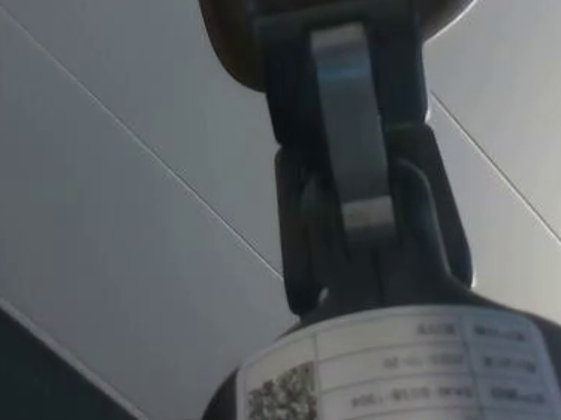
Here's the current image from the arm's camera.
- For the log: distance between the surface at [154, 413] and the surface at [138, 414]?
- They're about 3.7 cm apart.
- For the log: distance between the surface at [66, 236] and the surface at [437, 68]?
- They're about 71.6 cm apart.
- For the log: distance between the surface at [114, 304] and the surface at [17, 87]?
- They're about 47.0 cm apart.
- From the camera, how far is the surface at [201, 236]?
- It's about 165.1 cm away.
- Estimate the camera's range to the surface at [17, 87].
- The surface at [17, 87] sits about 147.1 cm away.
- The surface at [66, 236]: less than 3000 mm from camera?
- Yes.
